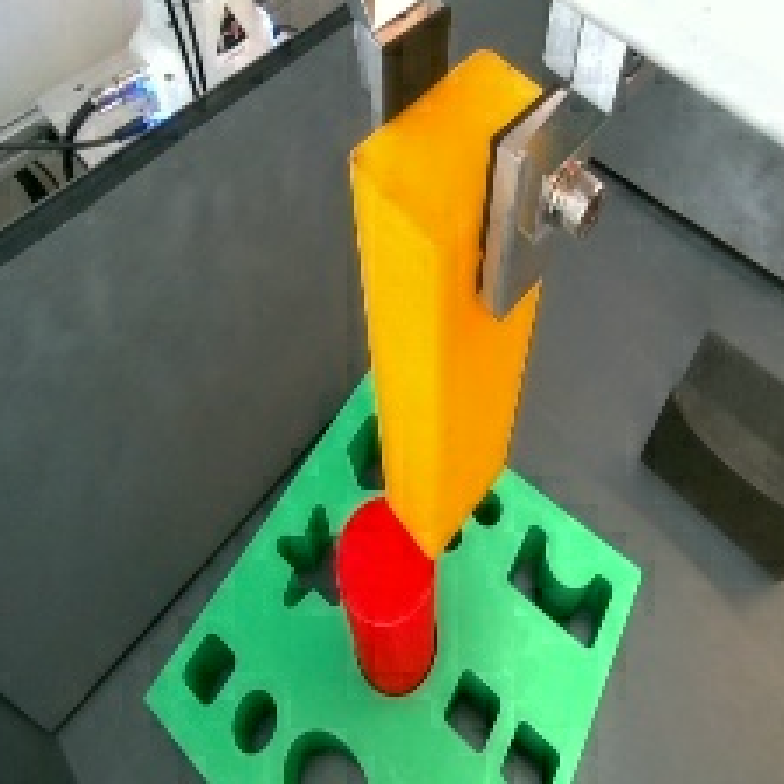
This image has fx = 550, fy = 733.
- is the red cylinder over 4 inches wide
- nope
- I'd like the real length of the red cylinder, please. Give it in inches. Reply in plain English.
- The actual length of the red cylinder is close to 3.9 inches.
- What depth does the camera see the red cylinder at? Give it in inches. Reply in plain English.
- The distance from the camera to the red cylinder is 10.2 inches.
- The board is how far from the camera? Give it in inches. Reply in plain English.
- Seen from the camera, the board lies at a depth of 13.2 inches.
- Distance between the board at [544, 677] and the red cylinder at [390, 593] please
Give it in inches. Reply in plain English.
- The segment joining the board and the red cylinder has a length of 5.3 inches.
